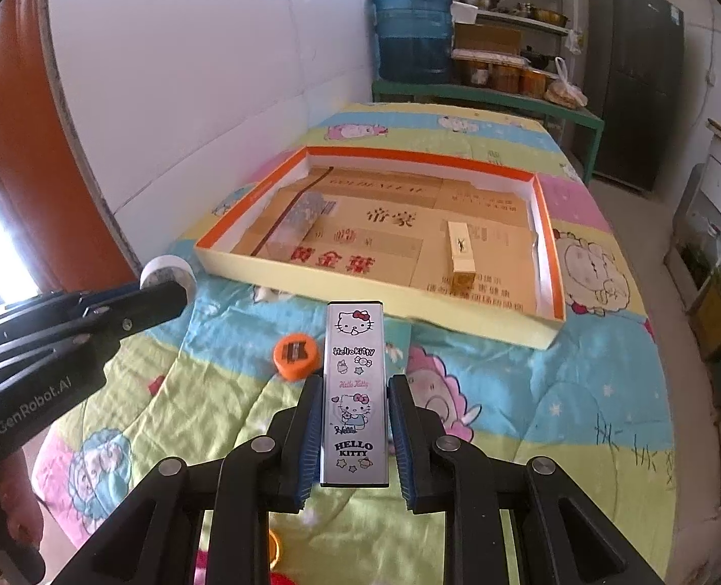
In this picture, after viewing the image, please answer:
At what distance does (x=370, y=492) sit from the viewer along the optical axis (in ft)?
0.466

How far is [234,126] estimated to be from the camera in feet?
1.238

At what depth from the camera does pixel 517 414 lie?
0.535 feet

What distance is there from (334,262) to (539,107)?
966mm

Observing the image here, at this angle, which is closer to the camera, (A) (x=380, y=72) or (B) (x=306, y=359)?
(B) (x=306, y=359)

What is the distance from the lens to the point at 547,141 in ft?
1.629

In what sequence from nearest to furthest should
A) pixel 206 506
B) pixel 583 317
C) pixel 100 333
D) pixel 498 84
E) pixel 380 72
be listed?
pixel 206 506 < pixel 100 333 < pixel 583 317 < pixel 498 84 < pixel 380 72

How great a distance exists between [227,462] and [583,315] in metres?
0.261

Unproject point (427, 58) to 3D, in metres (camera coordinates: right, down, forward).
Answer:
(0.223, -0.786, 0.815)

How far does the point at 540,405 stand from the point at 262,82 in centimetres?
54.7

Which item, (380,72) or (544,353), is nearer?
(544,353)

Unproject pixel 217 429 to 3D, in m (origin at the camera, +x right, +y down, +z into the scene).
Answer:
(-0.091, 0.087, 0.171)

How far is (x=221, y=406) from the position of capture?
0.182 meters

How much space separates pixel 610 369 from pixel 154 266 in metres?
0.296

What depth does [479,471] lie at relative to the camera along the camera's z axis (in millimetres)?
64

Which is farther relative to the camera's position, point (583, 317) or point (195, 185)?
point (195, 185)

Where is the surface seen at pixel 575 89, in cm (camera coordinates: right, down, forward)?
(72.4, -69.6, 70.0)

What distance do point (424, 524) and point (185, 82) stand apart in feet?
1.537

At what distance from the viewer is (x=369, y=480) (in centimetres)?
9.8

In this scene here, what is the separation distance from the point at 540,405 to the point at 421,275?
0.135 m

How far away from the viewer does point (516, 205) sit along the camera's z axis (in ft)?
1.009

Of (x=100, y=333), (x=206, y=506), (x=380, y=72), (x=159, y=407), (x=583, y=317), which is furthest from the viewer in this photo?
(x=380, y=72)

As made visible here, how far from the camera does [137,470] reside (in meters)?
0.145
